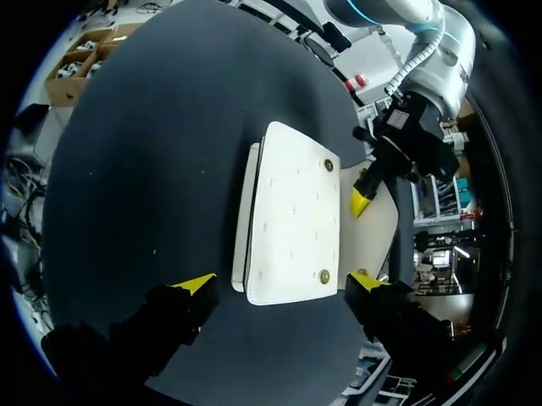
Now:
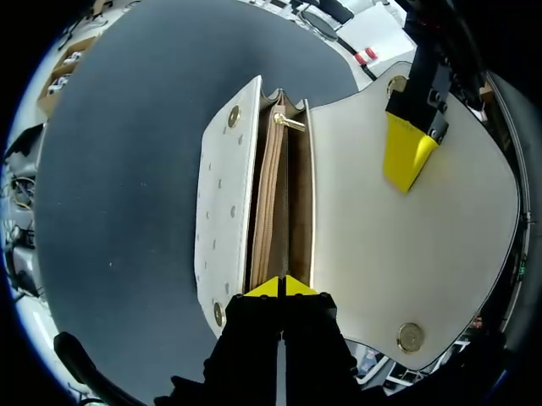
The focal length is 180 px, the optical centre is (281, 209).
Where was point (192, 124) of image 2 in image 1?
[247, 129]
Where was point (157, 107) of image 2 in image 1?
[216, 106]
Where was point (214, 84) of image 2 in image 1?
[261, 98]
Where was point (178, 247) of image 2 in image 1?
[233, 237]
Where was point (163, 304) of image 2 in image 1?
hidden
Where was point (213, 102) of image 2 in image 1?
[261, 114]
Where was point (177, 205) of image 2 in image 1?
[234, 198]
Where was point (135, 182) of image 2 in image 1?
[194, 169]
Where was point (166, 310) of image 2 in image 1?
hidden
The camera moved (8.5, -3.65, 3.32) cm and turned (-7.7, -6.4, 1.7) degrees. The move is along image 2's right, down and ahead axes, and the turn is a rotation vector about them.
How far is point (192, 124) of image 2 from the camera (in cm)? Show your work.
Same point in image 1: (247, 129)
Lens distortion: too large to triangulate
Estimated depth ~ 18.8 cm
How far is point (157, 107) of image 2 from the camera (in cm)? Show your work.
Same point in image 1: (216, 106)
Lens distortion: too large to triangulate
Estimated depth ~ 15.9 cm
